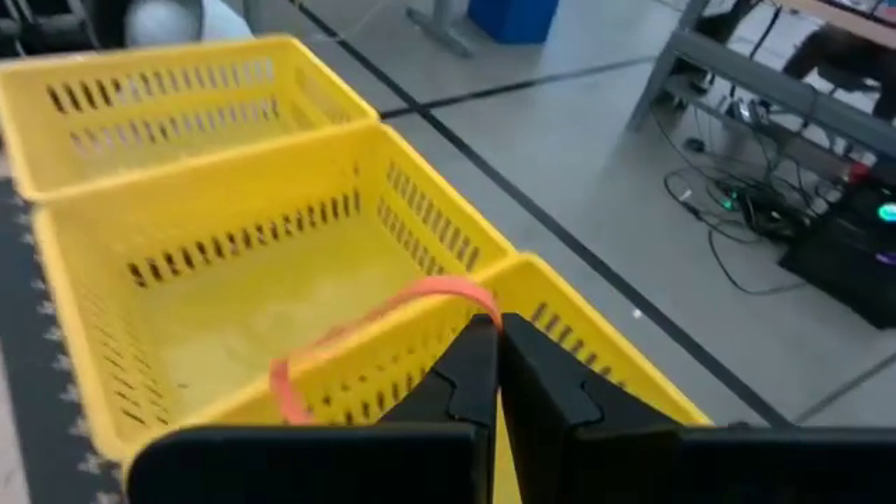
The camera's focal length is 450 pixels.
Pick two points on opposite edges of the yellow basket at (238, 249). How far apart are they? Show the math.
Real size ≈ 15.3 cm
Edges: (66, 340), (418, 155)
Size in the image = √((418 − 66)² + (340 − 155)²) = 398 px
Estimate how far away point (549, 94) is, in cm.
268.4
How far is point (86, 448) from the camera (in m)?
0.17
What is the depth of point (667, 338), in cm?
155.3
